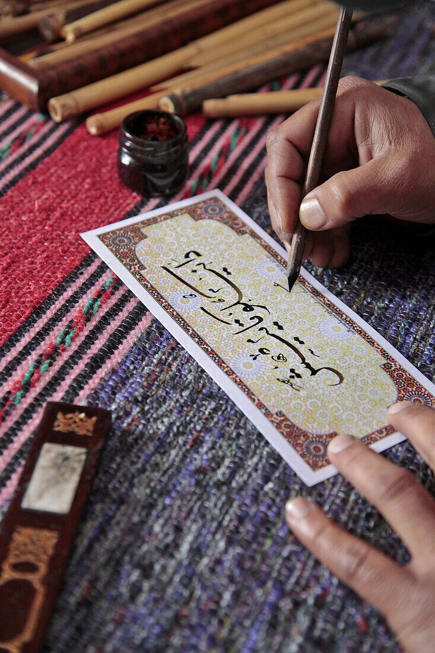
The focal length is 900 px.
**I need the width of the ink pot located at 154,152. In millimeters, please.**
43 millimeters

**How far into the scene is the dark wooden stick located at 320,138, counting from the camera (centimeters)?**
47.8 centimeters

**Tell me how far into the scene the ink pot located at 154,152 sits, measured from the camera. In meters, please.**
0.537 meters

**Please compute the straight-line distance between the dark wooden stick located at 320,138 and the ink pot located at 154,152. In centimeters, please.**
11.0 centimeters

